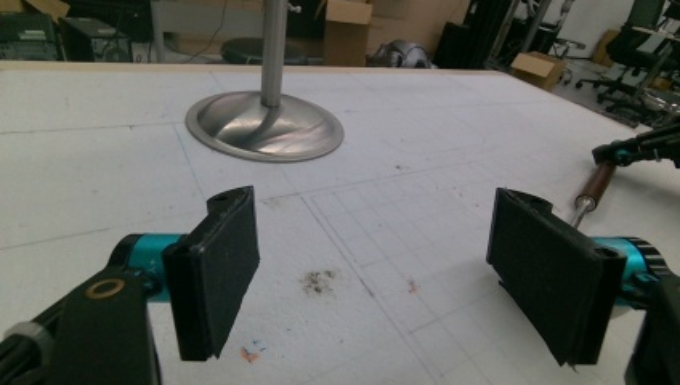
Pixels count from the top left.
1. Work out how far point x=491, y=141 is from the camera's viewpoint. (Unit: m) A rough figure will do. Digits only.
0.41
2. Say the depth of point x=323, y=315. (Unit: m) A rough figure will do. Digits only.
0.18
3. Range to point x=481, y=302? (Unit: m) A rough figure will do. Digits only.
0.21
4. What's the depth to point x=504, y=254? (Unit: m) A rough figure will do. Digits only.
0.10
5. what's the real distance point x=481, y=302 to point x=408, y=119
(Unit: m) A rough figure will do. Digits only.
0.26
